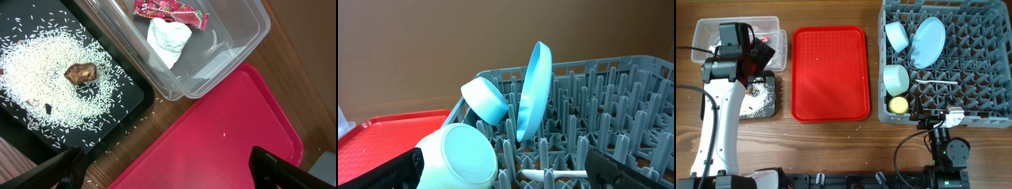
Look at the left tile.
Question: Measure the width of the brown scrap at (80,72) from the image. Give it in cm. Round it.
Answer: 3cm, roughly.

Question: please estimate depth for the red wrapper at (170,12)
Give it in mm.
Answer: 299mm, roughly.

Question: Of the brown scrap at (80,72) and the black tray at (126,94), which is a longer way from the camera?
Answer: The black tray is more distant.

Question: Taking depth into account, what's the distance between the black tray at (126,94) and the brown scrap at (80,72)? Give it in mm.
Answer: About 79mm apart.

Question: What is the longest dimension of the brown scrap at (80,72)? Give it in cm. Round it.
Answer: 5cm.

